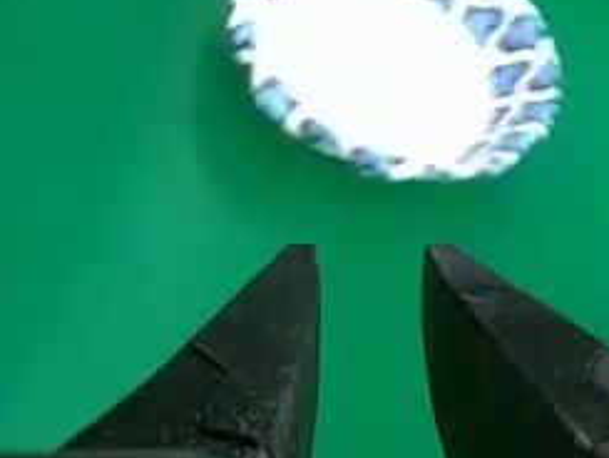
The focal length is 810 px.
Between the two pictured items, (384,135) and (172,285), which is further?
(384,135)

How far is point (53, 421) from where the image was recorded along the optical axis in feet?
1.03

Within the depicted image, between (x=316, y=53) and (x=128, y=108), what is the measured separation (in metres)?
0.10

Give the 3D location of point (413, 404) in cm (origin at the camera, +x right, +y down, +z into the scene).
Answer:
(4.8, 7.6, 36.1)

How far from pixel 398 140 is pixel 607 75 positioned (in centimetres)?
17.9

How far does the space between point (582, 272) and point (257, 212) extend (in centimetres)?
17.5

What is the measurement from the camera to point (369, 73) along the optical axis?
42.7cm

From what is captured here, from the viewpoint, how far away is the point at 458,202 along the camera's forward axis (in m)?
0.42

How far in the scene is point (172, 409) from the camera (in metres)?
0.07

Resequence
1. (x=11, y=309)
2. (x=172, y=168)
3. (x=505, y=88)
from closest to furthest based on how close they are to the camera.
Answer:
(x=11, y=309) → (x=172, y=168) → (x=505, y=88)

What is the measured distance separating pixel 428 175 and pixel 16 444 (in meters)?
0.21

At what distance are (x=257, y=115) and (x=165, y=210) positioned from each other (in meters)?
0.07

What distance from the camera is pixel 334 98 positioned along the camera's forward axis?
16.21 inches

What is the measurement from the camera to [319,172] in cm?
40.1

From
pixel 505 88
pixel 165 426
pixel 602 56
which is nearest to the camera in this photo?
pixel 165 426

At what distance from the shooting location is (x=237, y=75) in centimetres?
41.3

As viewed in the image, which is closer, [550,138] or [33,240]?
[33,240]

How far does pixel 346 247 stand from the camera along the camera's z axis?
387mm

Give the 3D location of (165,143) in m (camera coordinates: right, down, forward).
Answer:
(-0.066, -0.041, 0.382)

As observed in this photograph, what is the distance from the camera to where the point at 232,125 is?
1.306ft

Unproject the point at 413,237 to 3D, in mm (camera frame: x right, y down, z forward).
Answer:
(54, 4, 400)

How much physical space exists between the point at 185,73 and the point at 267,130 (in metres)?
0.05

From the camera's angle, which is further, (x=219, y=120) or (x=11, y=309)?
(x=219, y=120)
